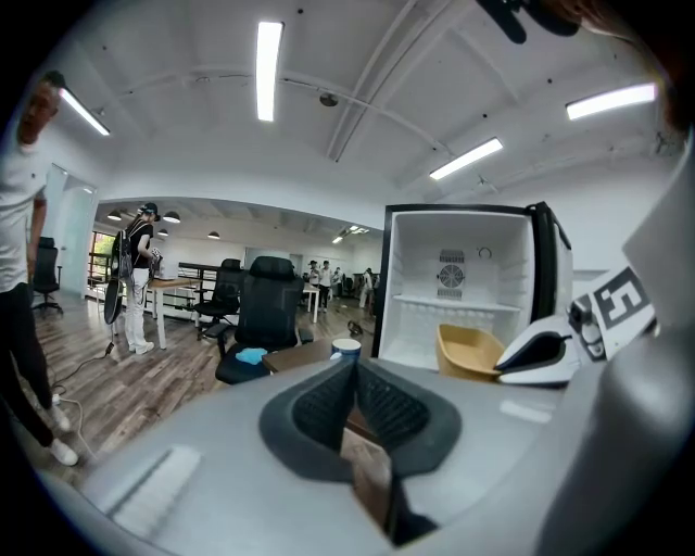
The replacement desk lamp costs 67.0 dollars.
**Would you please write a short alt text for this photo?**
A fisheye view past a dark gripper shows an open appliance, office chairs and people in a bright workspace.

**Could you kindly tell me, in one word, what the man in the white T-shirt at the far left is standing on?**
Floor

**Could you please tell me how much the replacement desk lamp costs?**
The replacement desk lamp costs 67.0 dollars.

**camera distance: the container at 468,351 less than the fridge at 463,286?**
Yes

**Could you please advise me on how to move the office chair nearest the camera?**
Hold it firmly by the backrest and roll it slowly, keeping clear of the cables on the floor.

